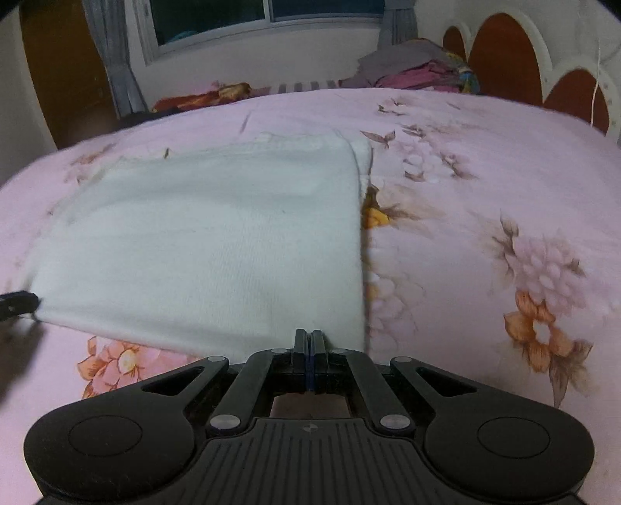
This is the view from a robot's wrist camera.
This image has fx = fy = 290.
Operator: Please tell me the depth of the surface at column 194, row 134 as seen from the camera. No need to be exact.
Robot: 39 cm
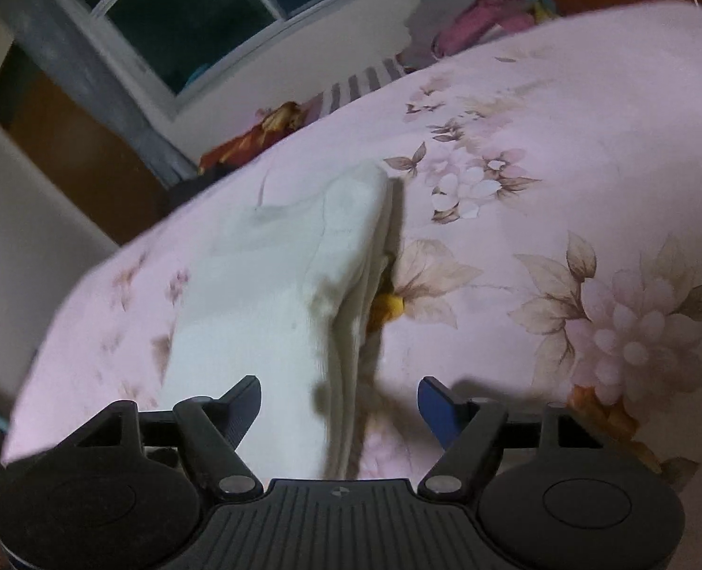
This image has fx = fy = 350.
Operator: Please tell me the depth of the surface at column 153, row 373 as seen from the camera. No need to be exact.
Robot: 32 cm
